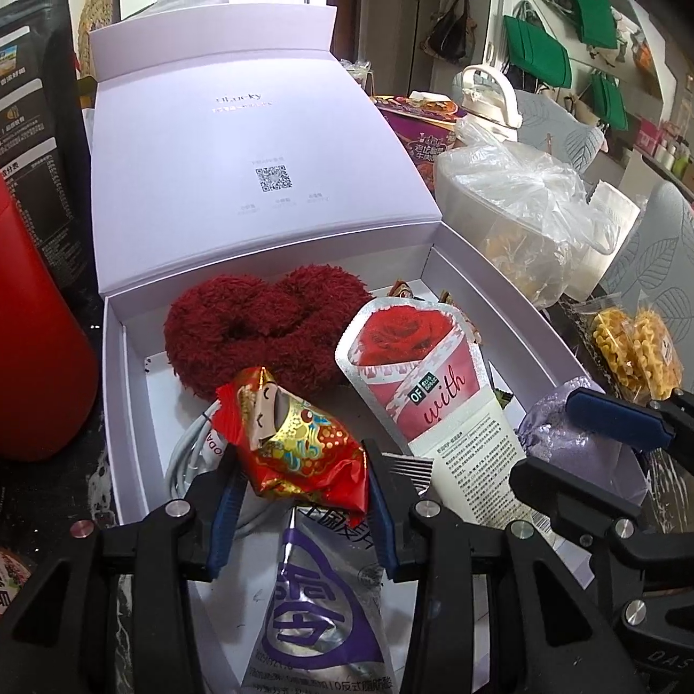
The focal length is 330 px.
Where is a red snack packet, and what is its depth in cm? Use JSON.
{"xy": [296, 451], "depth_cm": 9.7}
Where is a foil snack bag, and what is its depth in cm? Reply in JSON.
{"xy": [322, 630], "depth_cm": 8.0}
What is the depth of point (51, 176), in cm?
14.5
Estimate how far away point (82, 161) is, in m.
0.160
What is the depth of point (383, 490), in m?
0.087
